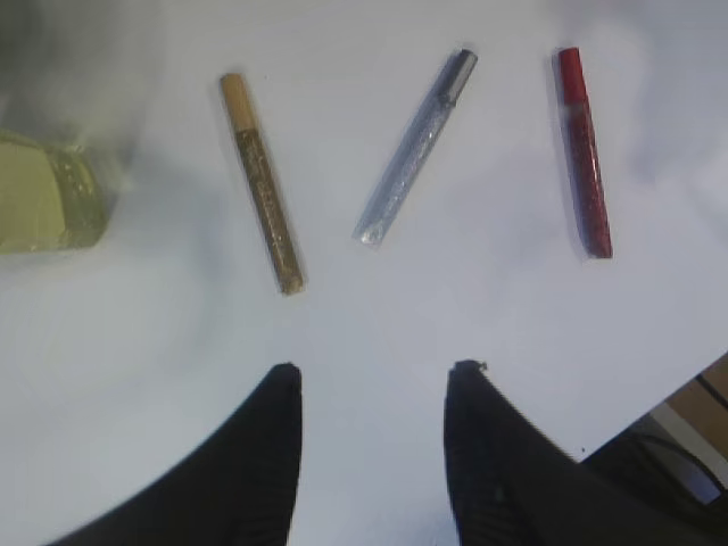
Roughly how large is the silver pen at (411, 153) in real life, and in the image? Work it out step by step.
True span: about 13.2 cm
Edge pixels: (364, 243), (467, 50)
Span in the image = sqrt((467 - 364)^2 + (243 - 50)^2) = 219 px
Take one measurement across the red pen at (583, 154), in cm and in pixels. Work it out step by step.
True span: about 12.9 cm
Edge pixels: (567, 49), (600, 257)
Span in the image = sqrt((600 - 567)^2 + (257 - 49)^2) = 211 px
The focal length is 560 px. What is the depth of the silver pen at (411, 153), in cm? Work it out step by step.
Depth = focal length * true span / span in the image = 560 * 13.2 / 219 = 33.8 cm
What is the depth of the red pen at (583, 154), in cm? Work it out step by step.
Depth = focal length * true span / span in the image = 560 * 12.9 / 211 = 34.2 cm
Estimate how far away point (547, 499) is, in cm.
7.1
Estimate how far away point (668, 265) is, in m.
0.369
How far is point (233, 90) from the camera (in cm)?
31.9
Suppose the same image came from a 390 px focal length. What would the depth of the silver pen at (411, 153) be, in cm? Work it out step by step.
Depth = focal length * true span / span in the image = 390 * 13.2 / 219 = 23.5 cm
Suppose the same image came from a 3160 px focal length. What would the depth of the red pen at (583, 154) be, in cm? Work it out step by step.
Depth = focal length * true span / span in the image = 3160 * 12.9 / 211 = 193.2 cm
